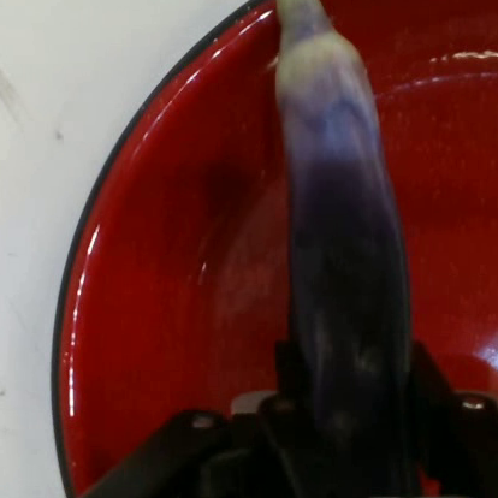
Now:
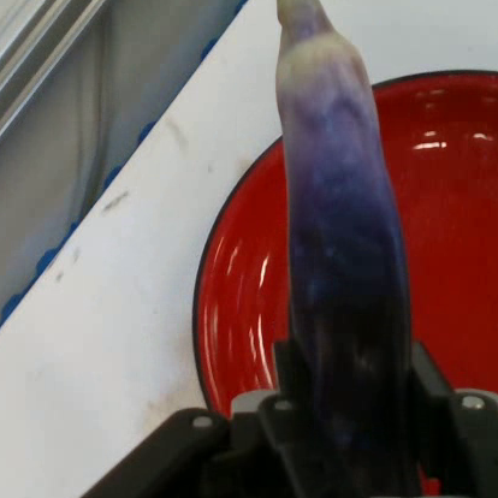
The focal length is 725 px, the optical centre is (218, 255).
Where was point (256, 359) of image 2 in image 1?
hidden
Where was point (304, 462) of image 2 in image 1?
on the gripper
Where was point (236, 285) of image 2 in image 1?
[128, 343]
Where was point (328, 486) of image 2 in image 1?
on the gripper
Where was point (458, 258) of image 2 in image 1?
[494, 251]
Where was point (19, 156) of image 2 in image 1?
out of view
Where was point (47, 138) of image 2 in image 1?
out of view
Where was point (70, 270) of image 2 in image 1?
out of view
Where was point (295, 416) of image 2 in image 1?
on the gripper
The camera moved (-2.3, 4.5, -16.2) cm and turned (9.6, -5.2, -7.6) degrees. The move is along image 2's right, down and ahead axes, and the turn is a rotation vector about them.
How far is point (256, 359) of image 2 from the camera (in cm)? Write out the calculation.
Match in image 1: hidden, so can't triangulate
Depth by eye ≈ 37.6 cm
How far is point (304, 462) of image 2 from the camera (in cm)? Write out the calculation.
Match in image 1: it moves with the camera, so can't triangulate
Depth by eye ≈ 11.1 cm
